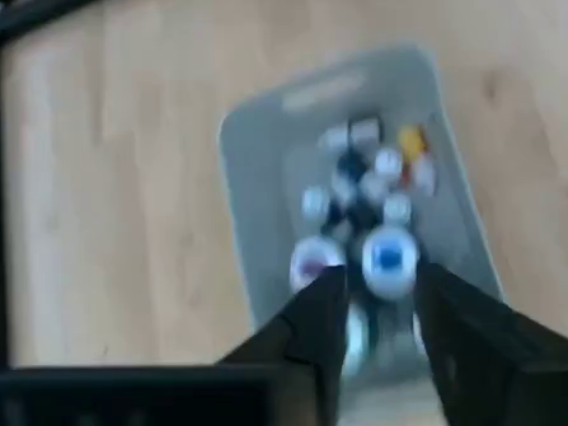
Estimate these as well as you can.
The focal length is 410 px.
how far ahead along the gripper direction is the grey tray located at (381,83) Roughly 6.7 inches ahead of the tips.
Tell me the sideways distance I'd have to cover to line up with the white cap located at (390,253). Maybe 0.5 inches to the right.
Need to align with the grey tray: what's my horizontal and vertical correction? Move 0.6 inches to the right and 1.5 inches up to align with the grey tray.
How far should the end effector advance along its axis to be level with the white cap located at (390,253)? Roughly 3.0 inches ahead of the tips.
